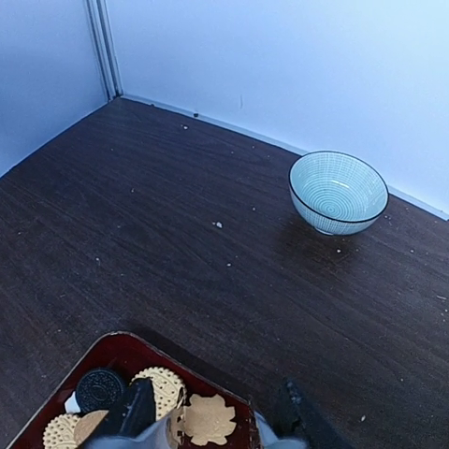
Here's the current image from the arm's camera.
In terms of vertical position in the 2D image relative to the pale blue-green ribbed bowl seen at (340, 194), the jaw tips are further down.
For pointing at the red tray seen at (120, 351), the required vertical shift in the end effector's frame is down.
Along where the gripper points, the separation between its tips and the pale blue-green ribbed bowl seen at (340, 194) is 27 centimeters.
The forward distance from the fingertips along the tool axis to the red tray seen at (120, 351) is 13 centimeters.
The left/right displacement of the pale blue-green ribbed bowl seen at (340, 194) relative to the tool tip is 15 centimeters right.
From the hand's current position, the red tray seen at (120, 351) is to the left.
